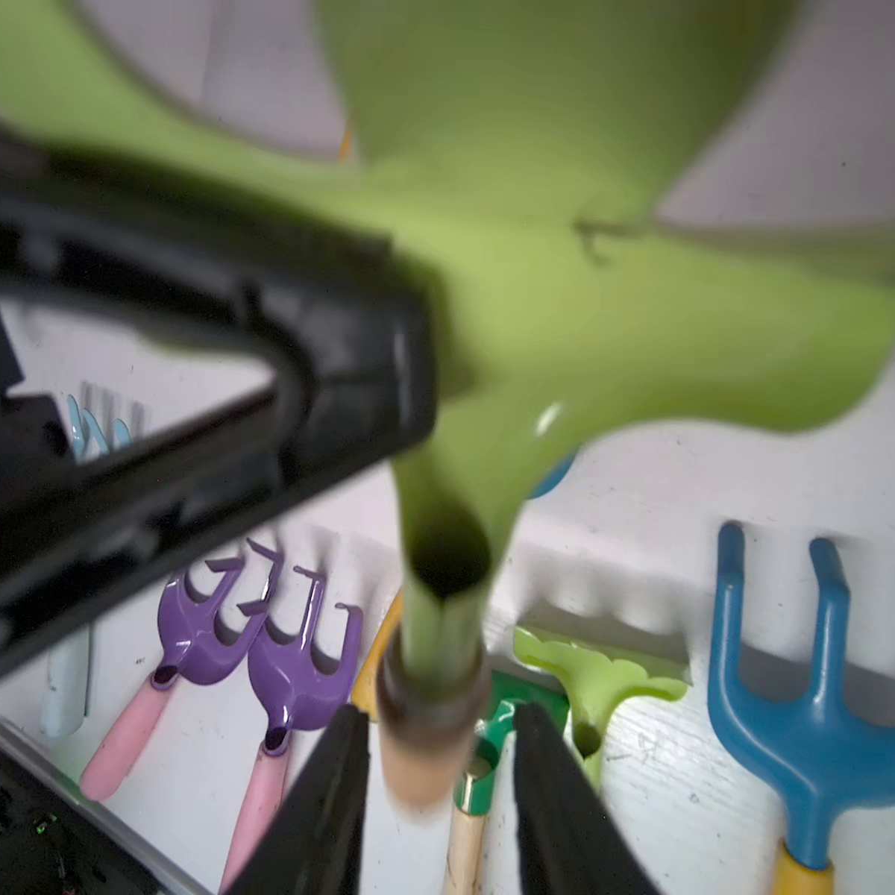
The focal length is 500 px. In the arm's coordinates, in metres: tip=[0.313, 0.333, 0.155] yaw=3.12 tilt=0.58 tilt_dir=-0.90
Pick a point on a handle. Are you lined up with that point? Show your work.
Handle: at (126, 740)
Where the gripper would land: (555, 553)
Gap right in the picture ~ -0.268 m
Gap up in the picture ~ -0.137 m
Picture right, in the arm's axes = (cos(yaw), sin(yaw)) = (cos(3.12), sin(3.12)) = (-1.000, 0.022)
Picture up, in the arm's axes = (-sin(yaw), cos(yaw)) = (-0.022, -1.000)
Move = gap right * picture right + gap up * picture up = -0.268 * (-1.000, 0.022) + (-0.137) * (-0.022, -1.000) = (0.271, 0.131) m
Goal = tip + move = (0.313, 0.333) + (0.271, 0.131) = (0.584, 0.464) m
Distance to move = sqrt(0.271**2 + 0.131**2) = 0.301 m
Lined up (within 0.02 m)? 0.301 >= 0.02, so no
